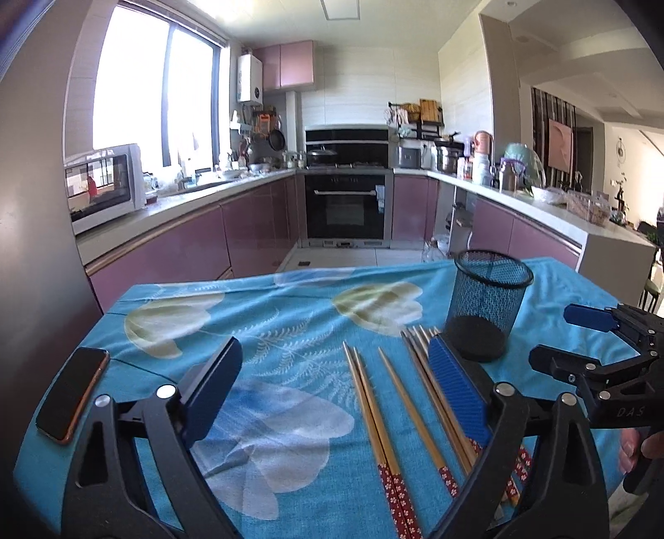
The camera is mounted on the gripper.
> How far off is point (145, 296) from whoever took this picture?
0.352 m or so.
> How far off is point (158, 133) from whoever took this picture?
1.263 m or so.
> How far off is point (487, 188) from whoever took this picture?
1.051 m or so.
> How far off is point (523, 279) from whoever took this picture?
0.215 m or so.
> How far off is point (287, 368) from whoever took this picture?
0.242 m or so.
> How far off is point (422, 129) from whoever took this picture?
2.460 m or so.
